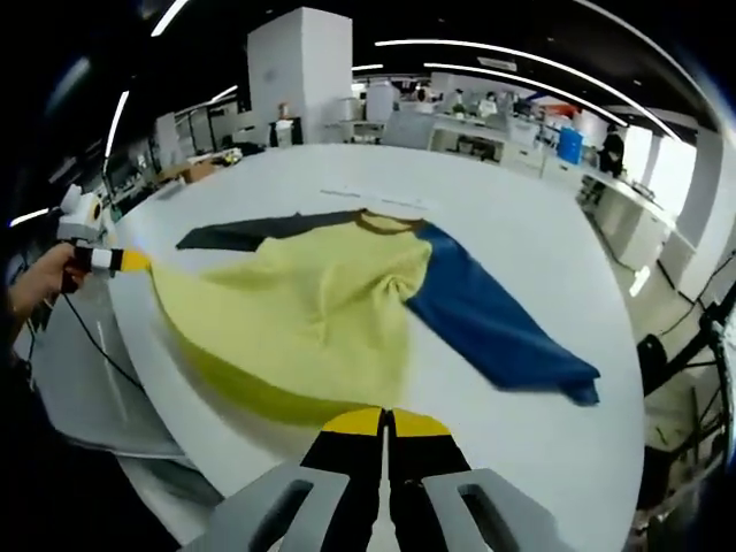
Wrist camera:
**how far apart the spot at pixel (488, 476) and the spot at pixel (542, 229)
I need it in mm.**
559

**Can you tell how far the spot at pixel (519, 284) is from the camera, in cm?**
32.5

